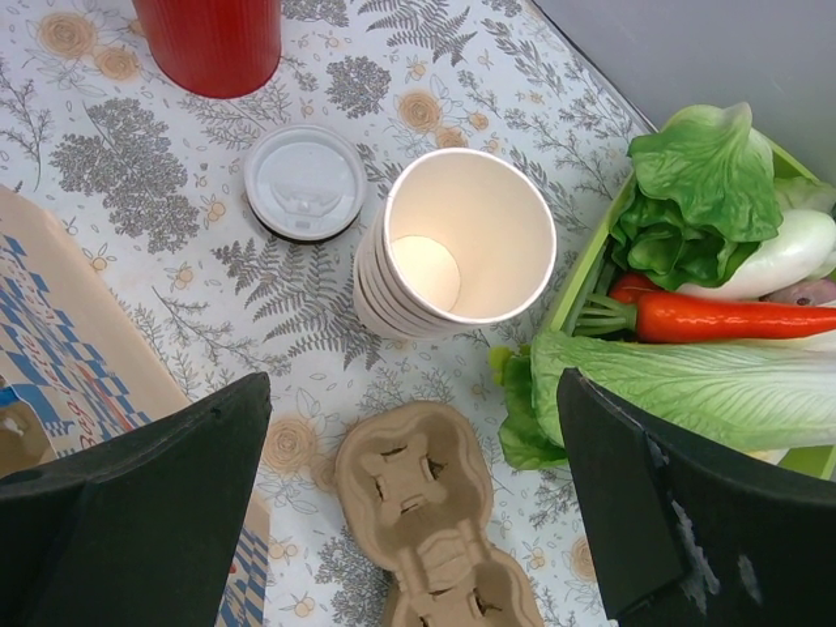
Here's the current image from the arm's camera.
[request] Give the distance from the end effector fingertips to the white lid seen at (303,170). Give it in centimeters. Number only.
[reply] 30.0
